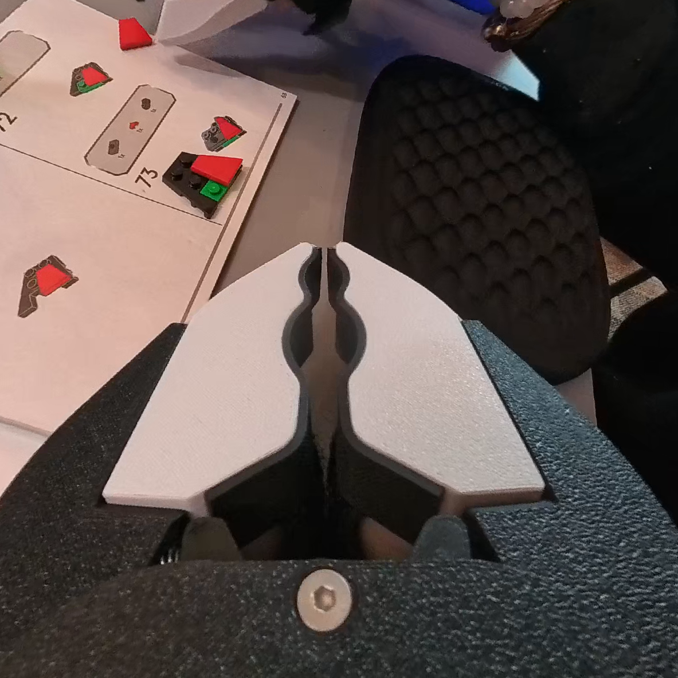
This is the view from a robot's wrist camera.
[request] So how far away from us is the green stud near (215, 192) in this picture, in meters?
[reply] The camera is 0.176 meters from the green stud near (215, 192).
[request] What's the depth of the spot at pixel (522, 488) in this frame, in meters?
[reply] Its depth is about 0.069 meters.
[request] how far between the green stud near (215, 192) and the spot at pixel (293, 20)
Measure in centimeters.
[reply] Just about 14.2 centimeters.
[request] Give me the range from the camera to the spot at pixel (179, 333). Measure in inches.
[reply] 3.7 inches or so.
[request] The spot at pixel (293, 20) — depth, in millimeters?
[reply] The spot at pixel (293, 20) sits about 241 millimeters away.
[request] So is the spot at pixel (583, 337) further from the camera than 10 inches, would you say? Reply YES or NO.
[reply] NO
